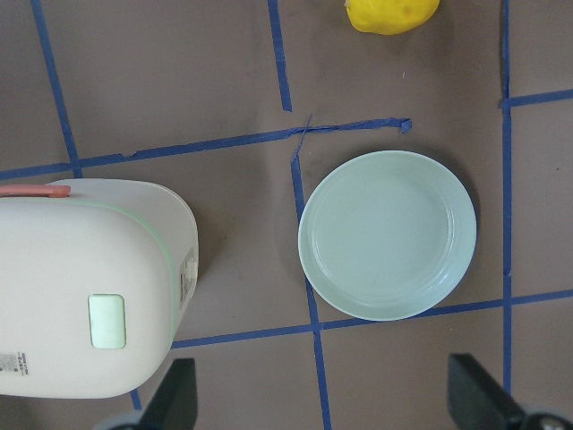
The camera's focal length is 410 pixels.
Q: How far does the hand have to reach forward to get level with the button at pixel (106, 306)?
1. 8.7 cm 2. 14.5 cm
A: 2
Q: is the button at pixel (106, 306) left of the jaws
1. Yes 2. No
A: 1
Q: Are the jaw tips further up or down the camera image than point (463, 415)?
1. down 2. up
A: 2
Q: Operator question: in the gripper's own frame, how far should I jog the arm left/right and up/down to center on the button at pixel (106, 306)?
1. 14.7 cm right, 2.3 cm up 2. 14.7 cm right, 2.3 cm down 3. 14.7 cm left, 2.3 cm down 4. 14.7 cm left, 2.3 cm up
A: 3
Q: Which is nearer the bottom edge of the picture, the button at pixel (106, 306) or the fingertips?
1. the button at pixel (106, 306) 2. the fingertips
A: 2
